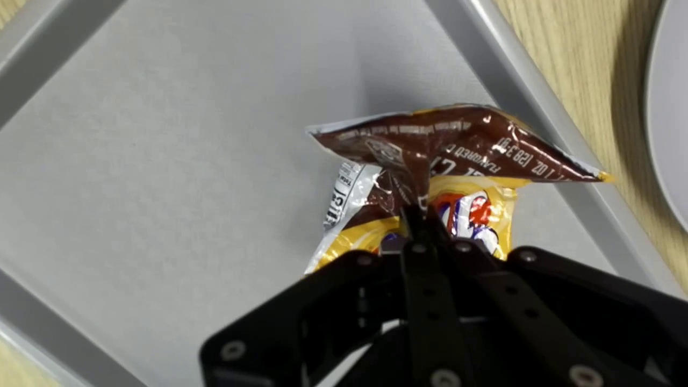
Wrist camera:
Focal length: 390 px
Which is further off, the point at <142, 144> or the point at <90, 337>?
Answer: point at <90, 337>
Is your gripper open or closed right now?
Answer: Closed, pinching something.
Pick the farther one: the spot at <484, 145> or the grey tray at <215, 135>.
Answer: grey tray
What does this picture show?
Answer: A black gripper is pinching a shiny brown and yellow snack bag over a grey metal tray.
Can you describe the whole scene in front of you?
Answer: A grey metal tray with raised edges sits on a light wood-grain surface and fills most of the view. Your black gripper reaches in from the bottom, holding crinkled brown and yellow snack packaging above the tray. Part of a pale, round-edged object is visible at the right edge.
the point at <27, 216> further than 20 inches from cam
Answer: nope
